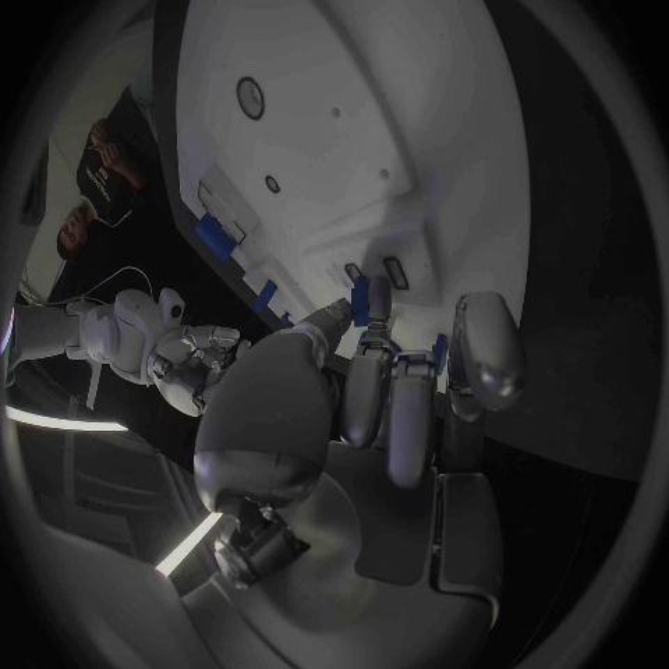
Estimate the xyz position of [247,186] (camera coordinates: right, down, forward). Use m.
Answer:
(-0.080, -0.106, 0.136)

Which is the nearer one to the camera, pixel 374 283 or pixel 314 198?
pixel 314 198

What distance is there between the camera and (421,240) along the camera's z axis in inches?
3.45

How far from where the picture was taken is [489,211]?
6.1cm

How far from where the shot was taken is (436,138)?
0.05m

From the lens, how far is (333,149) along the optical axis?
0.07 meters

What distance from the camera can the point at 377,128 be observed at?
0.06m

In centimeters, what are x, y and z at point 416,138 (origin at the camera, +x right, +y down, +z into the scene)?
(3.3, -6.7, 5.9)

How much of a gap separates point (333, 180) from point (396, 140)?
0.04 metres

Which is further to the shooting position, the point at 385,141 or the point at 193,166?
the point at 193,166

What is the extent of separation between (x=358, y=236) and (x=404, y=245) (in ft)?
0.11

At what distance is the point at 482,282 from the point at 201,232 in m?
0.30

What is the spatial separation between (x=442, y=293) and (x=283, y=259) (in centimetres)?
17.1

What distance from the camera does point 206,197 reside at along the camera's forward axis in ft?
0.47

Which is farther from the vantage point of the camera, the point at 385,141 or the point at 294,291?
the point at 294,291

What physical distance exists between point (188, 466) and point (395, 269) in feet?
5.35

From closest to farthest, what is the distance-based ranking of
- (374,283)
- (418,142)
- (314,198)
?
(418,142)
(314,198)
(374,283)

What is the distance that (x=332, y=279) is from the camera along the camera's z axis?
167 millimetres

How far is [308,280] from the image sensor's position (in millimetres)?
214

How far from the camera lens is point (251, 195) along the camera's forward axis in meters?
0.14

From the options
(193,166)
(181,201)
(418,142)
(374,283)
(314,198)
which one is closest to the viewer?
(418,142)

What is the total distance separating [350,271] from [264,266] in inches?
5.37

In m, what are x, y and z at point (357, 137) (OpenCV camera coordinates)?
(0.009, -0.069, 0.064)
